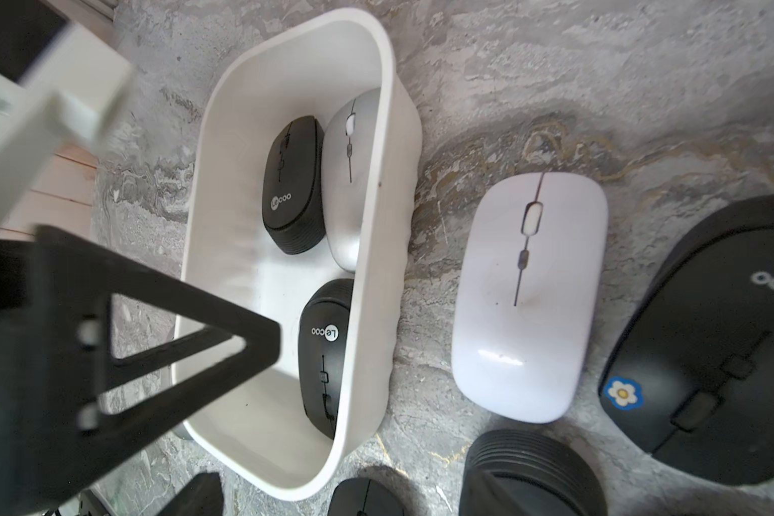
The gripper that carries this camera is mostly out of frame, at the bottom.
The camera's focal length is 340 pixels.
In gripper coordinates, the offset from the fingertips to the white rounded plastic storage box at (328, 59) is 1 centimetre to the left, 12 centimetres up and 17 centimetres forward.
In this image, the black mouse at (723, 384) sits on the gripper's right.
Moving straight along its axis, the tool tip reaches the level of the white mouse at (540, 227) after 9 centimetres.
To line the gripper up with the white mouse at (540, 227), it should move 9 centimetres to the right and 5 centimetres up.
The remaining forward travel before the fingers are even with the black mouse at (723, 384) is 3 centimetres.
